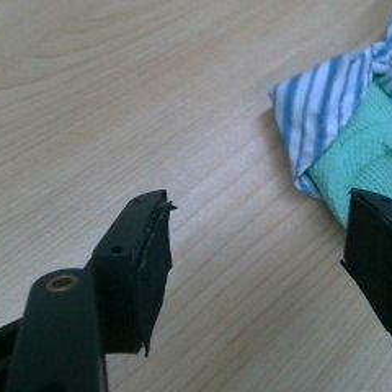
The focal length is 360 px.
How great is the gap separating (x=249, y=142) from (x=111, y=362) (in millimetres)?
117

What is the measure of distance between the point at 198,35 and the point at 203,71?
0.021m

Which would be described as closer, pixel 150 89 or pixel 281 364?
pixel 281 364

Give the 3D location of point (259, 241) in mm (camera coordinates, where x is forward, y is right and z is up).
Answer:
(164, 29, -21)

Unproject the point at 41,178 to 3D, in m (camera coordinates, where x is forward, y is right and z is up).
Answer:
(0.169, -0.071, 0.008)

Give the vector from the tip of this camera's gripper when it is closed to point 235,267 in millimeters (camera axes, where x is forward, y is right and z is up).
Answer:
(49, 1, -25)

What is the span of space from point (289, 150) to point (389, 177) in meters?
0.052

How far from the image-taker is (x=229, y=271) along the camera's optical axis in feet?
0.529

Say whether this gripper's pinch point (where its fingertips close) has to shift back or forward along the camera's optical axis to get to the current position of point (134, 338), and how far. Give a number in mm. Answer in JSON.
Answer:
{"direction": "back", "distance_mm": 40}

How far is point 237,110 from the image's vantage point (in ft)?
0.578

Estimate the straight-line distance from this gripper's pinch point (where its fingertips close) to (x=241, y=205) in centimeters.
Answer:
5.5

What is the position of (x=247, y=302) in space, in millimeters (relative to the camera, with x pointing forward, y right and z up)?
(159, 23, -48)

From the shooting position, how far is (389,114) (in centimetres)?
16.6

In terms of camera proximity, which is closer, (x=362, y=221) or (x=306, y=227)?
(x=362, y=221)

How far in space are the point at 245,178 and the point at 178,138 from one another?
3.8cm

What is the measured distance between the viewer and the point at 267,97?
178 millimetres

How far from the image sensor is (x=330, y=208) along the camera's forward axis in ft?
0.506

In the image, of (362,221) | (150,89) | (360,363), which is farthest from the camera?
(150,89)

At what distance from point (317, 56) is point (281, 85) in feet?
0.136

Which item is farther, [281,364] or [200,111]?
[200,111]

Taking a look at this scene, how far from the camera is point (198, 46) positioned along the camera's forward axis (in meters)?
0.183

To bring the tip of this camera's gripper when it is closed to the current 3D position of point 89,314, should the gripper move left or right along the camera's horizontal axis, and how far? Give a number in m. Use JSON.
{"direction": "left", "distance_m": 0.035}

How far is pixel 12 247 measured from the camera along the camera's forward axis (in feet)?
0.536

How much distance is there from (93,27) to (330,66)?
0.392 feet

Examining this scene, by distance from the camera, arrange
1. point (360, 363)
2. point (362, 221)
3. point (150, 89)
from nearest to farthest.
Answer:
point (362, 221)
point (360, 363)
point (150, 89)

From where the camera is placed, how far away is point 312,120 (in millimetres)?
152

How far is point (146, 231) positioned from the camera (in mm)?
81
